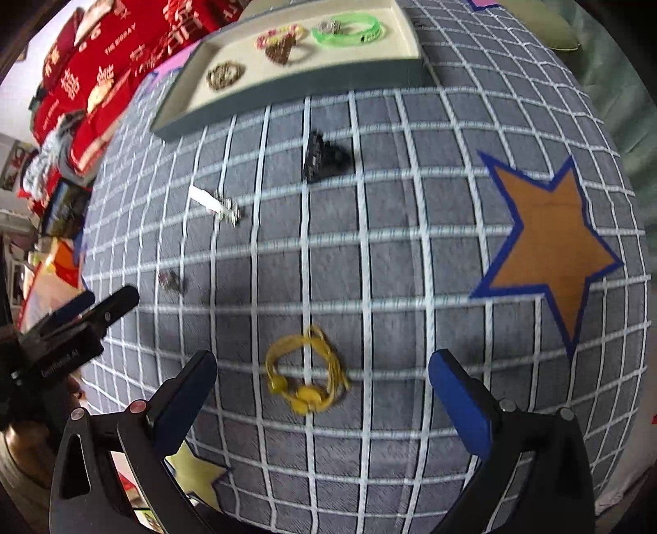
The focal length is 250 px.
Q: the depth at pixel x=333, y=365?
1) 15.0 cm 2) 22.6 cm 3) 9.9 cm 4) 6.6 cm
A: 1) 15.0 cm
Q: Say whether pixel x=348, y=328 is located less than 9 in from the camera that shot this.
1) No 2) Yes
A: 2) Yes
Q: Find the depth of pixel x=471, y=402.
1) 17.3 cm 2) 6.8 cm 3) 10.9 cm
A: 2) 6.8 cm
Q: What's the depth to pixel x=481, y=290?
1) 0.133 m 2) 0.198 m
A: 1) 0.133 m
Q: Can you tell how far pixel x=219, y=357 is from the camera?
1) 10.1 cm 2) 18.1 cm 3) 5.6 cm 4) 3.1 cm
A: 2) 18.1 cm
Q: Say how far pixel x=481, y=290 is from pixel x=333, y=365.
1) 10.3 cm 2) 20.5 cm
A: 1) 10.3 cm
